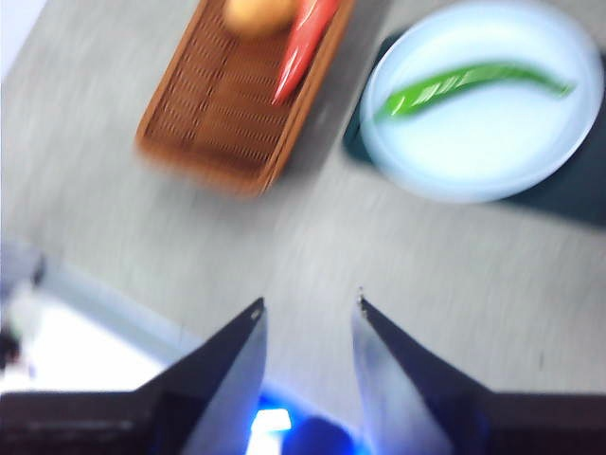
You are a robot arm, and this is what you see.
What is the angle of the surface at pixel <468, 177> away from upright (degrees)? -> 86°
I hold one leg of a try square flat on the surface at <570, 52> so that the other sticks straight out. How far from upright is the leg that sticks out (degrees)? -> 48°
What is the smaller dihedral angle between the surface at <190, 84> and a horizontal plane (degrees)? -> 72°
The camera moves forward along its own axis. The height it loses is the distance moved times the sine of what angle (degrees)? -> 63°
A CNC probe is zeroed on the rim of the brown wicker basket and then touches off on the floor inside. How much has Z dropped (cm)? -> 5.2 cm
